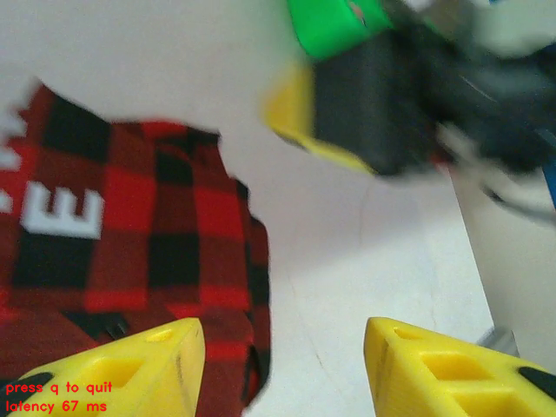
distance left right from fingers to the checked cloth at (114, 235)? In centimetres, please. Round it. left: 10 centimetres
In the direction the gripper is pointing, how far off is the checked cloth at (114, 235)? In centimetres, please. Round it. about 11 centimetres
